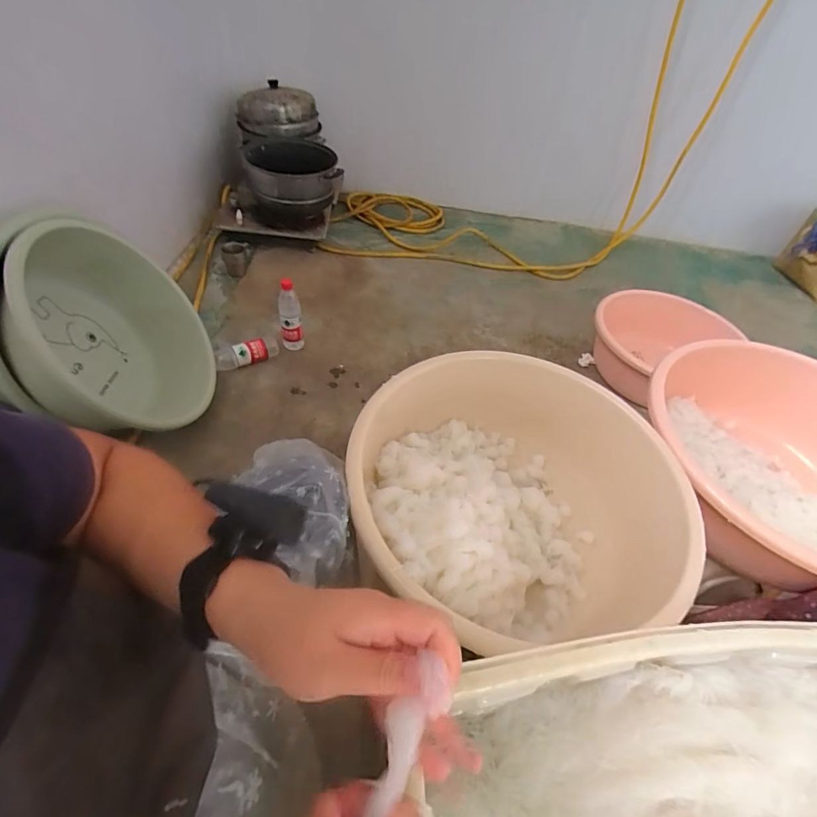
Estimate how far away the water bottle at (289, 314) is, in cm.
126.9
